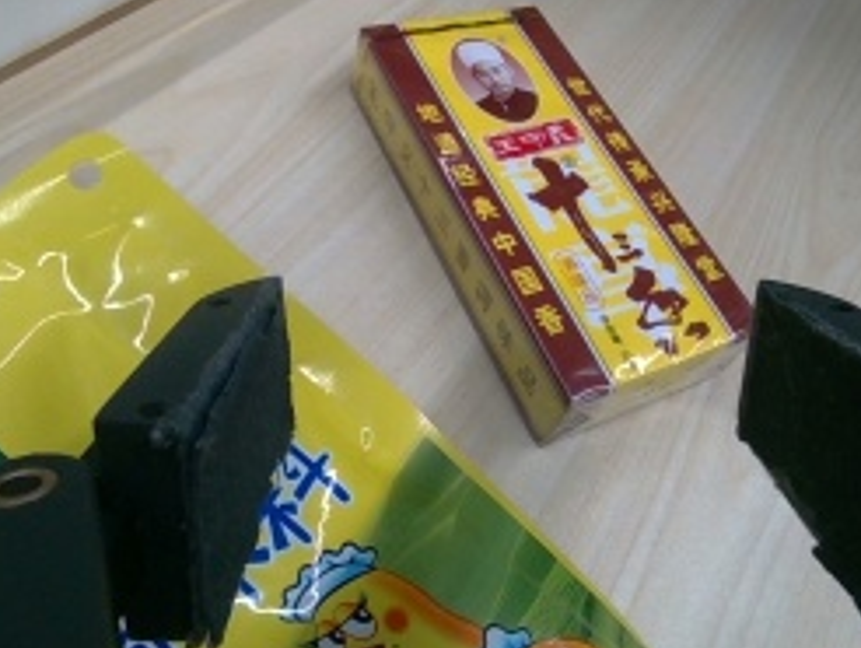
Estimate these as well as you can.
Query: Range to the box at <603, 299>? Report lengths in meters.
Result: 0.176 m
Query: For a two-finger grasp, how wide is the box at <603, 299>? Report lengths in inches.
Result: 2.5 in
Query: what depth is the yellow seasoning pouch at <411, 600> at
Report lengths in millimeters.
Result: 134 mm
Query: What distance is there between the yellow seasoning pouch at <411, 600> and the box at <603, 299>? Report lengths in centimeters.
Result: 8.0 cm
